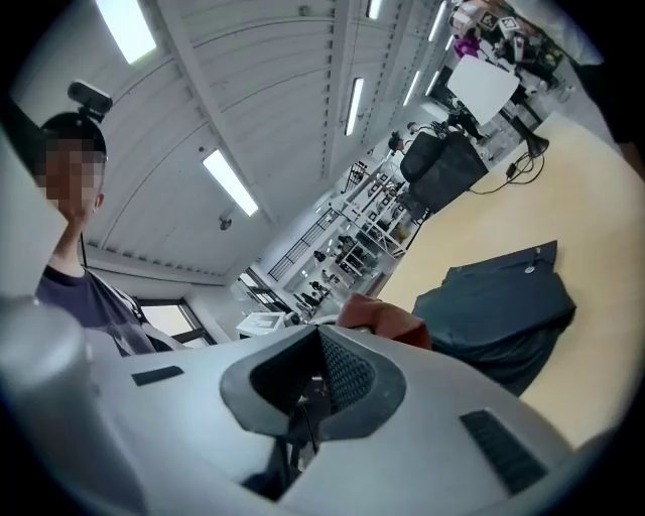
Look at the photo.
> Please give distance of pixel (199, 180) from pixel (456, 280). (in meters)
2.35 m.
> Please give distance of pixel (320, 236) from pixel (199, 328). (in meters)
3.26 m.
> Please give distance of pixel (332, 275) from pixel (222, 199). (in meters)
3.00 m.
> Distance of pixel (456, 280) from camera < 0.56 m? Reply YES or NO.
YES.
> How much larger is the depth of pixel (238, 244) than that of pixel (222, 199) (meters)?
1.12 m.
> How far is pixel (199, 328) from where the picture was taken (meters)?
1.85 m.
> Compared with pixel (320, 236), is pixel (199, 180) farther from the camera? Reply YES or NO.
NO.
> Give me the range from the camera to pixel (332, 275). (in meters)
3.97 m.
